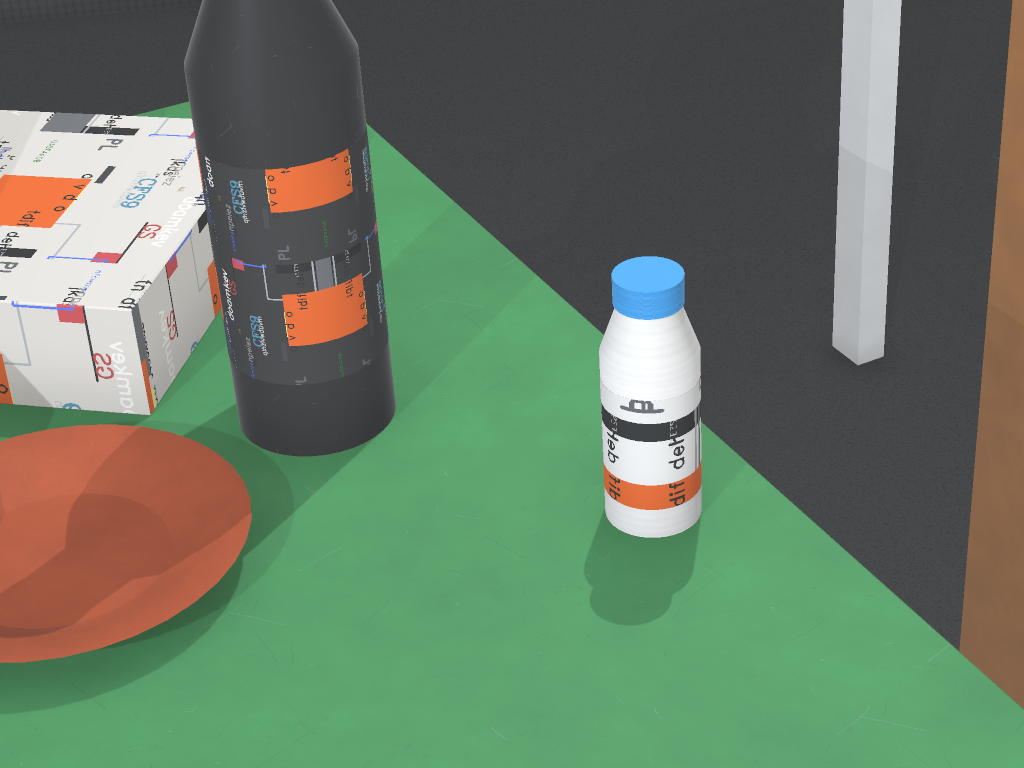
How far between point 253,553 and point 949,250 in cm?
214.2

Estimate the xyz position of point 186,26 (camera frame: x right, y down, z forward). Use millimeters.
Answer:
(-602, -661, 3743)

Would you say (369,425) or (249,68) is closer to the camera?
(249,68)

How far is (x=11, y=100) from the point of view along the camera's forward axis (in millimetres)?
3506

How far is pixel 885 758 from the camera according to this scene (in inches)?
29.85

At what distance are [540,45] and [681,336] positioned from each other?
2800 mm

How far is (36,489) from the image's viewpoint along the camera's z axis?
0.926m

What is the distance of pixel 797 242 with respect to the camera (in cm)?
292.6

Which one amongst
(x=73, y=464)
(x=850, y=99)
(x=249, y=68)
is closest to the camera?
(x=249, y=68)

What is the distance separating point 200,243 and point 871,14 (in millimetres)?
1505

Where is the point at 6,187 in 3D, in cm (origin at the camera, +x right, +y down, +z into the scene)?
(-26.7, -10.4, 106.9)

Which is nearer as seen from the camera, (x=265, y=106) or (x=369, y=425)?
(x=265, y=106)

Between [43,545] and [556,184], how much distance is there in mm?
2278

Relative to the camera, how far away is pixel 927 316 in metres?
2.733

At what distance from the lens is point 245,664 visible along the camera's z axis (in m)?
0.825

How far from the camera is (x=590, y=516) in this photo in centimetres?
89.6

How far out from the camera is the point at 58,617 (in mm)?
850

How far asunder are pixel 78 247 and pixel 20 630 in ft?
0.781

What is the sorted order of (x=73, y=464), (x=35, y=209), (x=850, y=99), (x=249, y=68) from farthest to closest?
(x=850, y=99), (x=35, y=209), (x=73, y=464), (x=249, y=68)

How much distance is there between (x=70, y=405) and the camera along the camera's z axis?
992 mm

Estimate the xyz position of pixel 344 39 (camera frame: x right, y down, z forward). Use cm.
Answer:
(-7.2, -14.8, 86.8)

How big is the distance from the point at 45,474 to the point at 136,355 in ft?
0.245

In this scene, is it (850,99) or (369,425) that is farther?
(850,99)
